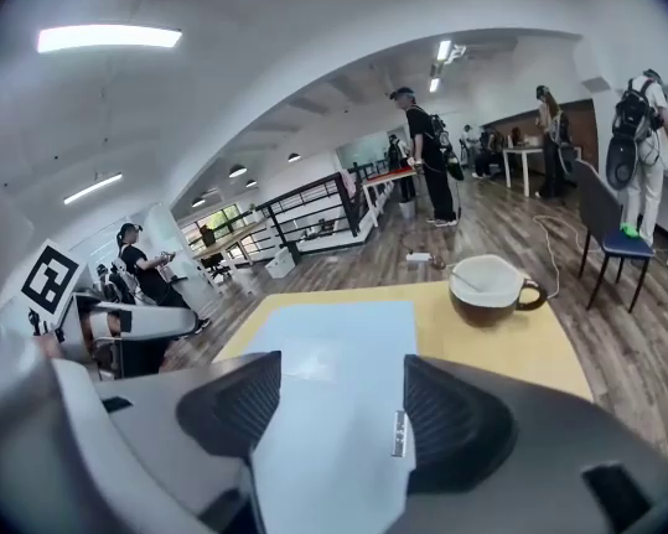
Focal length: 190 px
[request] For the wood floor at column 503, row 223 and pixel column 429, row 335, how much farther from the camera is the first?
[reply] 1.48 m behind.
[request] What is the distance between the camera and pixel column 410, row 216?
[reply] 2.85 m from the camera.
